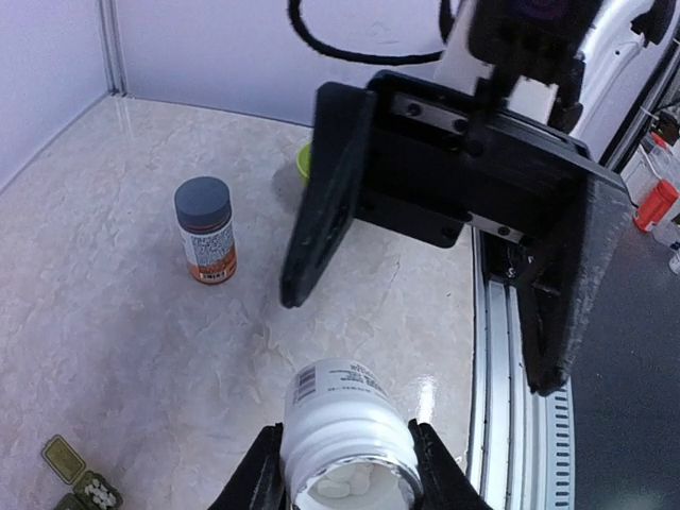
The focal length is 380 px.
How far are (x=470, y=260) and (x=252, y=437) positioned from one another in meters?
0.331

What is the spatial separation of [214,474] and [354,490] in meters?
0.266

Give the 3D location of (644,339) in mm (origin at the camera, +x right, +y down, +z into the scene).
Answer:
(445, 123, 417)

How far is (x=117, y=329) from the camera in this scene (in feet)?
1.089

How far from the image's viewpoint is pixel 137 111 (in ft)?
1.902

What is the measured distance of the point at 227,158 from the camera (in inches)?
20.49

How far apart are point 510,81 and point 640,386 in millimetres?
480

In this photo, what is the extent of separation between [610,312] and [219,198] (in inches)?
20.63

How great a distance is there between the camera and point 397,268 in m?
0.437

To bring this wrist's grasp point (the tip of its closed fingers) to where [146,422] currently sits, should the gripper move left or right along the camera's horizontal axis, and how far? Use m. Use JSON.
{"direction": "left", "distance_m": 0.176}

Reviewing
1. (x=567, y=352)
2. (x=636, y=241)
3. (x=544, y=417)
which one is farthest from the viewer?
(x=636, y=241)

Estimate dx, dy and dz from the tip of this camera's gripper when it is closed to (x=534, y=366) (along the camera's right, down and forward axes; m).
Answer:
(0.055, -0.018, 0.002)

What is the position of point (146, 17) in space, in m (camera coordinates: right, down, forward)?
(-0.375, -0.457, 0.552)

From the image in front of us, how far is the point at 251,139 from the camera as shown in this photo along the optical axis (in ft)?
1.832

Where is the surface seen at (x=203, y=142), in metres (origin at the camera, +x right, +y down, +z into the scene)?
(-0.214, -0.174, 0.539)

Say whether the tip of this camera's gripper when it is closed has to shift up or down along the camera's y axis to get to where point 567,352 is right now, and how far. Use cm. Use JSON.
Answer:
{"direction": "up", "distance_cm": 2.5}

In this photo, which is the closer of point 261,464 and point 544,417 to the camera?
point 261,464

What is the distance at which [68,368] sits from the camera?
0.964ft

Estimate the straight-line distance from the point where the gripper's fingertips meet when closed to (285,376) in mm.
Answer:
255

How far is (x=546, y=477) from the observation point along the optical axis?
0.956 ft

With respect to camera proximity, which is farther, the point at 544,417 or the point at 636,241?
the point at 636,241

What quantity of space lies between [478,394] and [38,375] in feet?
1.479

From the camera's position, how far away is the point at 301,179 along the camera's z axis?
481 millimetres

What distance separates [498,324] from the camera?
0.405 m

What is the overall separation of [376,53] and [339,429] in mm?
614

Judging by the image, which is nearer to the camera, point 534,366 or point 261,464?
point 261,464

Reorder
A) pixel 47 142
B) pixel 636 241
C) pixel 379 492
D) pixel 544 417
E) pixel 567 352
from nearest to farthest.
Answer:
1. pixel 379 492
2. pixel 567 352
3. pixel 544 417
4. pixel 47 142
5. pixel 636 241
